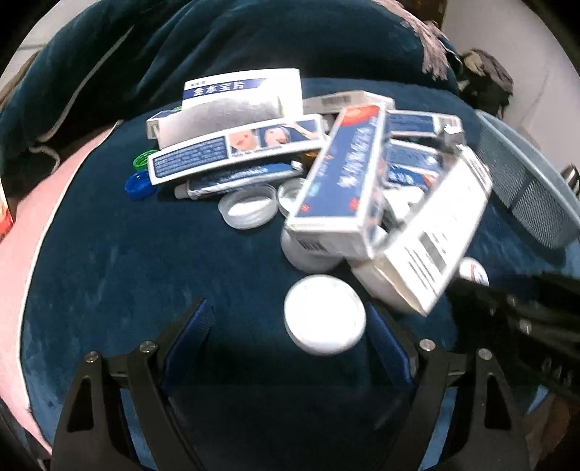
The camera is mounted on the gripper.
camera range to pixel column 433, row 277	8 centimetres
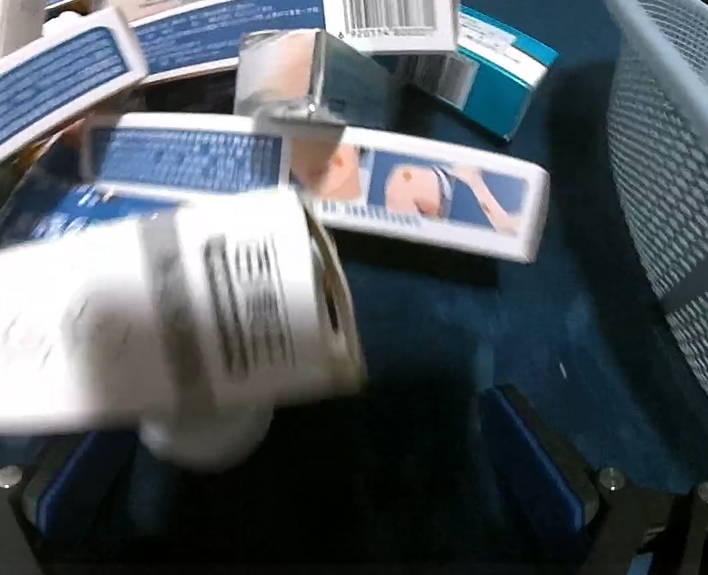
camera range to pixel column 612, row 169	15 centimetres
